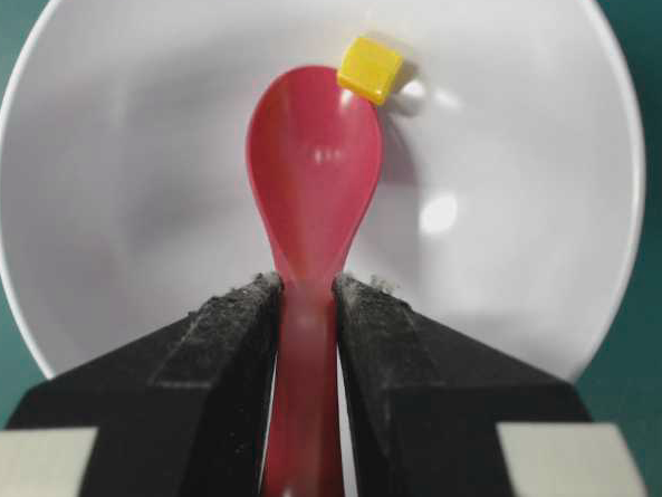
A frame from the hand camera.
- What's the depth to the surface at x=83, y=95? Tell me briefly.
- Depth: 196 millimeters.
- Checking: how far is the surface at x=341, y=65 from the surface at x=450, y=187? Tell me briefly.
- Just about 49 millimeters.
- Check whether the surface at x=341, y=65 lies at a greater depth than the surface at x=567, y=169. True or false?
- True.
